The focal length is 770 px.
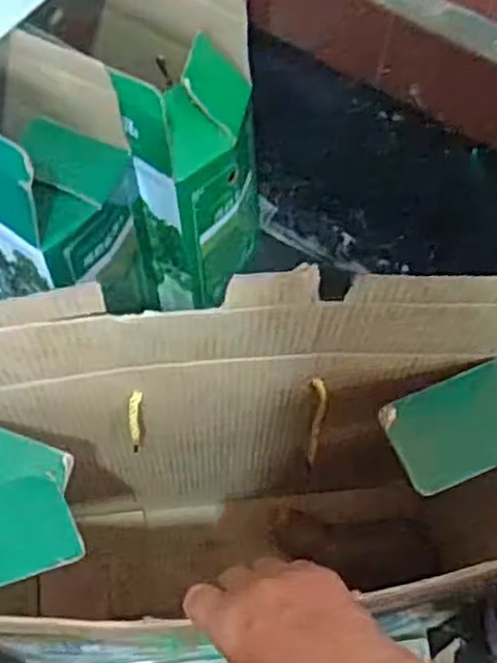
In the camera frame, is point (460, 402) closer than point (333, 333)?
No

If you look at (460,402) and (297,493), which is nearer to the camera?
(460,402)

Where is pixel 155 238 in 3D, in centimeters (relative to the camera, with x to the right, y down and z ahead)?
(-9.4, -9.2, 79.4)

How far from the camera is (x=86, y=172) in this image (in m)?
0.789

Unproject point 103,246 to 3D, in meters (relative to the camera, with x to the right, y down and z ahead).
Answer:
(-0.131, -0.075, 0.710)

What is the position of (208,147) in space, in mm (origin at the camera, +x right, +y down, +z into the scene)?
(-36, -160, 702)

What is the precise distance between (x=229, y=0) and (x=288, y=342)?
339 mm

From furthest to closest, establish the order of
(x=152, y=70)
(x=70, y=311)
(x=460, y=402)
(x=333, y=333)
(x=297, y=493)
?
(x=152, y=70) > (x=297, y=493) > (x=460, y=402) > (x=333, y=333) > (x=70, y=311)

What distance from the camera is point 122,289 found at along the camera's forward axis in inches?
31.12

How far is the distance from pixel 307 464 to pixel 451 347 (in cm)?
20.6

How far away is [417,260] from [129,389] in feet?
1.445

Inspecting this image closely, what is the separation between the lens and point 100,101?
2.168 ft

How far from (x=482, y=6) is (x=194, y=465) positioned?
1.341ft

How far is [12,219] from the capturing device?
63.6 centimetres

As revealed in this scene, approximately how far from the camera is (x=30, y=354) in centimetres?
44.6

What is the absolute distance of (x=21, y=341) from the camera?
434 millimetres

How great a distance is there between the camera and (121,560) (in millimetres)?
678

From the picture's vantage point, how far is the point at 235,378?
0.512 meters

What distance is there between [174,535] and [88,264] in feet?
0.850

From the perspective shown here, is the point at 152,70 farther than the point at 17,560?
Yes

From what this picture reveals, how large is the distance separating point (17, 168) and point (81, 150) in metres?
0.204

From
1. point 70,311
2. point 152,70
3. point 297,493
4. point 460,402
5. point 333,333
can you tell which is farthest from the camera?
point 152,70

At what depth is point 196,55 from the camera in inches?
26.78
